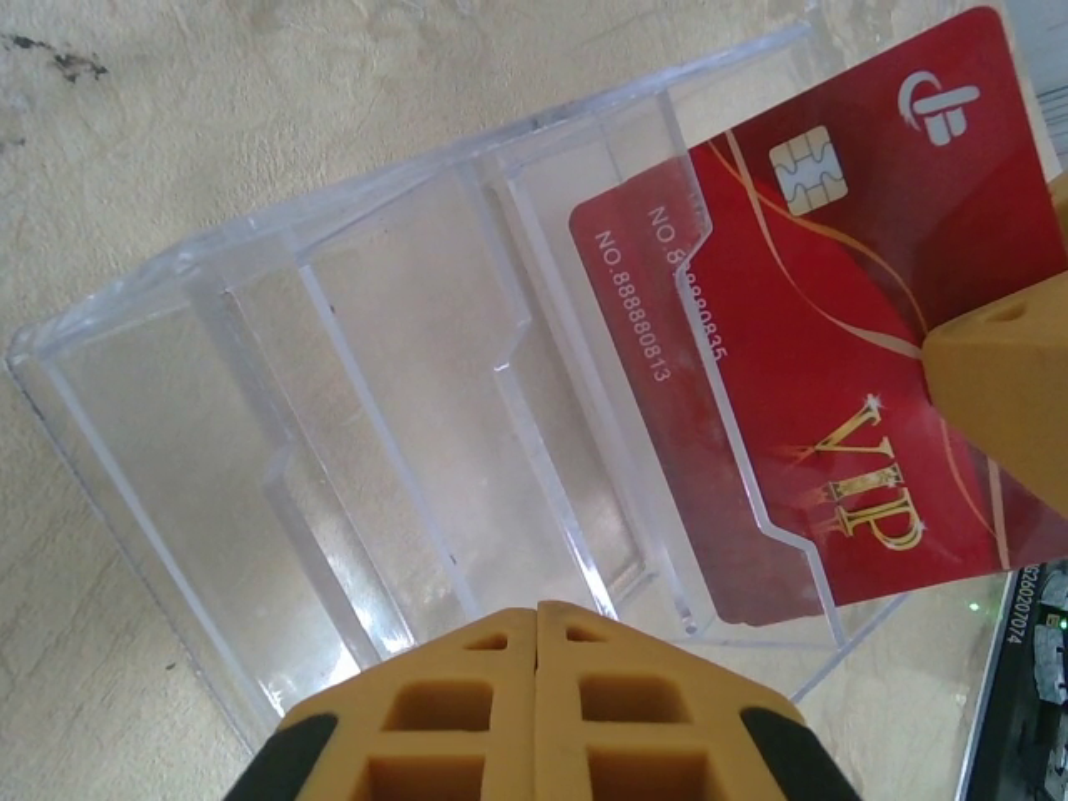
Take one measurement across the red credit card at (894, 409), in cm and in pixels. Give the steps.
True size ≈ 8.2 cm
Edge pixels: (778, 108), (960, 578)
Size in the image = √((960 − 778)² + (578 − 108)²) = 504 px
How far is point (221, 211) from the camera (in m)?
0.11
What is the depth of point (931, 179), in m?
0.09
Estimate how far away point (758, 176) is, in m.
0.10
